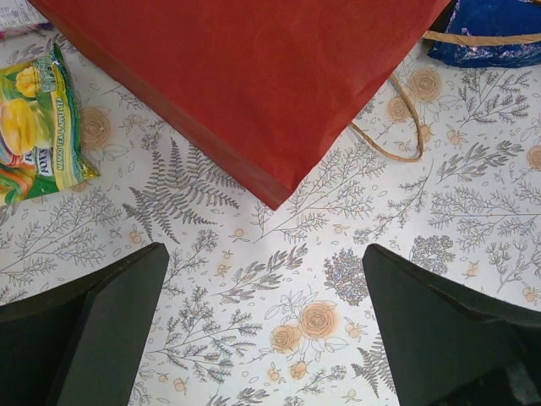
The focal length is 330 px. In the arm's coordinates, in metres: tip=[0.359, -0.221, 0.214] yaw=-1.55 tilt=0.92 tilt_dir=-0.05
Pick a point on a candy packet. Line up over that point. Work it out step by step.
Candy packet: pixel (42, 162)
Where the gripper would land: (248, 232)
Error right in the picture ≈ -0.197 m
Error up in the picture ≈ 0.066 m
Picture right, in the arm's axes = (cos(yaw), sin(yaw)) = (cos(-1.55), sin(-1.55)) = (0.021, -1.000)
Picture up, in the arm's axes = (-sin(yaw), cos(yaw)) = (1.000, 0.021)
Move = error right * picture right + error up * picture up = -0.197 * (0.021, -1.000) + 0.066 * (1.000, 0.021) = (0.062, 0.198) m
Target = tip + move = (0.359, -0.221) + (0.062, 0.198) = (0.421, -0.023) m
Length of the move = sqrt(0.062^2 + 0.198^2) = 0.207 m
Lined up already (within 0.02 m)? 0.207 >= 0.02, so no
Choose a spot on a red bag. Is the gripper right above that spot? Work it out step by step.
Red bag: pixel (259, 80)
Where the gripper would land: (248, 232)
Error right in the picture ≈ 0.001 m
Error up in the picture ≈ 0.099 m
Picture right, in the arm's axes = (cos(yaw), sin(yaw)) = (cos(-1.55), sin(-1.55)) = (0.021, -1.000)
Picture up, in the arm's axes = (-sin(yaw), cos(yaw)) = (1.000, 0.021)
Move = error right * picture right + error up * picture up = 0.001 * (0.021, -1.000) + 0.099 * (1.000, 0.021) = (0.099, 0.001) m
Target = tip + move = (0.359, -0.221) + (0.099, 0.001) = (0.458, -0.220) m
Length of the move = sqrt(0.099^2 + 0.001^2) = 0.099 m
Lined up (within 0.02 m)? 0.099 >= 0.02, so no
